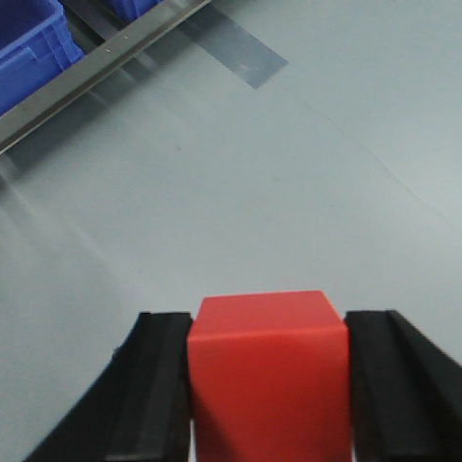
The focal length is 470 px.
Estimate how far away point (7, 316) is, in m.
1.14
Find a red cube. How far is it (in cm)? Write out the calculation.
Pixel: (269, 363)
Edge pixels: (191, 380), (347, 376)
Apparent size = sqrt((347 - 191)^2 + (380 - 376)^2) = 156 px
Physical size ≈ 3.5 cm
Depth = focal length * physical size / apparent size = 470 * 3.5 / 156 = 10.5 cm
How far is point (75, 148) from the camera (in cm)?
133.7
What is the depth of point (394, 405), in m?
0.09
